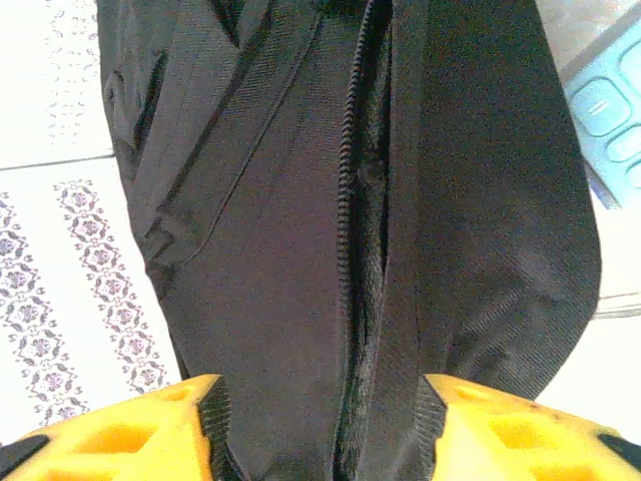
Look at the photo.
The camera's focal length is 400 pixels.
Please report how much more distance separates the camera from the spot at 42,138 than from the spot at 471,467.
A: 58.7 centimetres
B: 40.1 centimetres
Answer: A
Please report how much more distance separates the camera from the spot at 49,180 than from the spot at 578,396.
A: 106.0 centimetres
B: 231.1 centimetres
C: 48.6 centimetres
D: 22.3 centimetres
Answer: C
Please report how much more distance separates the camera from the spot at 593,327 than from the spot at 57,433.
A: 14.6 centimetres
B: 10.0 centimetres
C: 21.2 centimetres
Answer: A
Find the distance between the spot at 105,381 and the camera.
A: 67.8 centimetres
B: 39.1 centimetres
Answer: A
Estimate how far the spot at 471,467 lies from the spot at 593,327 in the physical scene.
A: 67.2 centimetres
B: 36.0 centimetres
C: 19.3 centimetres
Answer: C
